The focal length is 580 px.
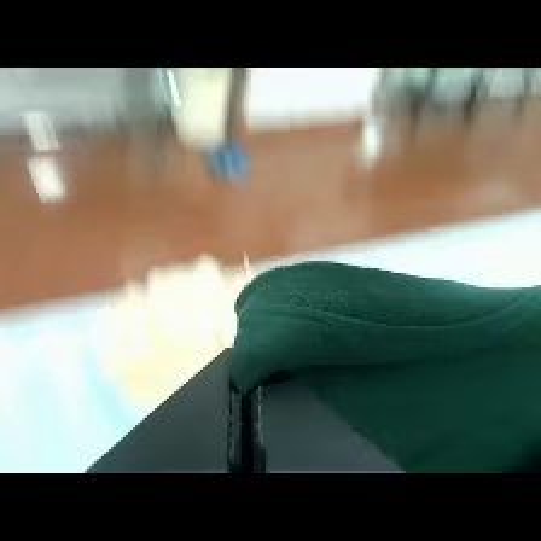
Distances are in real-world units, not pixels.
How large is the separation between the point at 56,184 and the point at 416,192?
73.5 centimetres

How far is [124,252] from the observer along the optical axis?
0.949 metres

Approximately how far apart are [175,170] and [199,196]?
9.9 cm

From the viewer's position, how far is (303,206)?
1140 millimetres

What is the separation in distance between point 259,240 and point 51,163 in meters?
0.432

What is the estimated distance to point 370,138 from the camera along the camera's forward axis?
1408 mm

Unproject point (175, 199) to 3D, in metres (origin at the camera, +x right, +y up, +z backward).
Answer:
(-0.144, 0.151, -1.088)

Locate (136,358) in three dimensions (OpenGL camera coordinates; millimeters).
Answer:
(-145, -99, -729)

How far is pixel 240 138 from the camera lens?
130.4 cm

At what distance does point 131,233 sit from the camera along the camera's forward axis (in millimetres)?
990

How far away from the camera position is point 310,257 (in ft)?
3.352

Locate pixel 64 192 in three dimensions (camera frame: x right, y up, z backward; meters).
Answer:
(-0.339, 0.159, -1.046)

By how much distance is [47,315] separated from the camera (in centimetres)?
81.8

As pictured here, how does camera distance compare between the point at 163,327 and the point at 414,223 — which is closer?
the point at 163,327

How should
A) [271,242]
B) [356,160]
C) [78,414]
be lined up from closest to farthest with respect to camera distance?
[78,414]
[271,242]
[356,160]

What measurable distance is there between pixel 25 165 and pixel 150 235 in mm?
303

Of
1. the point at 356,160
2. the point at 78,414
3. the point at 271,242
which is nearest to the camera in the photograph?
the point at 78,414

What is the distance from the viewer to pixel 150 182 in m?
1.117

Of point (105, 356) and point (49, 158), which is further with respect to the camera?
point (49, 158)

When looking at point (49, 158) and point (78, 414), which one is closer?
point (78, 414)

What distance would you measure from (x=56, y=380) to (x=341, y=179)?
2.462 feet

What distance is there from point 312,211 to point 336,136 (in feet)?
1.121

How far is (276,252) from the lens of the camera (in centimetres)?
101.7
